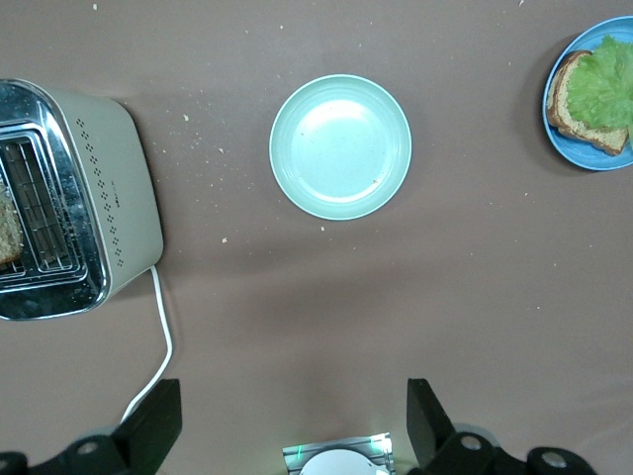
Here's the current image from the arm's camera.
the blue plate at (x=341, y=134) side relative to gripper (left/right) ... Right
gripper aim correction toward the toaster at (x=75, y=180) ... 0.24 meters to the left, 0.10 meters up
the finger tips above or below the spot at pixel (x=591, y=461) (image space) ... Above
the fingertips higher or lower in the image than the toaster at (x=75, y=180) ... Lower
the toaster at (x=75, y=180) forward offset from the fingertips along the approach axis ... 0.23 meters
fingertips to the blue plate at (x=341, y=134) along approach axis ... 0.40 meters
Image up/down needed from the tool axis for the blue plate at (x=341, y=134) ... Up
